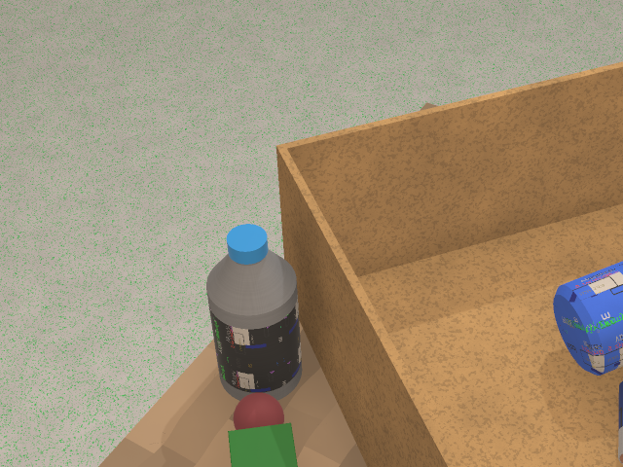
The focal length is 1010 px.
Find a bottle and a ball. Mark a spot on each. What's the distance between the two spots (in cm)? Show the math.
Bottle: at (255, 317), depth ≈ 75.2 cm
Ball: at (258, 412), depth ≈ 77.0 cm
Offset in the image plane ≈ 7.4 cm
Depth offset = 77.0 - 75.2 = 1.8 cm
Distance = √(offset in the image plane² + depth offset²) = √(7.4² + 1.8²) = 7.6 cm
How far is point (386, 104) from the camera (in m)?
2.33
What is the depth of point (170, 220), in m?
2.07
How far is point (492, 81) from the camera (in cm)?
238.9
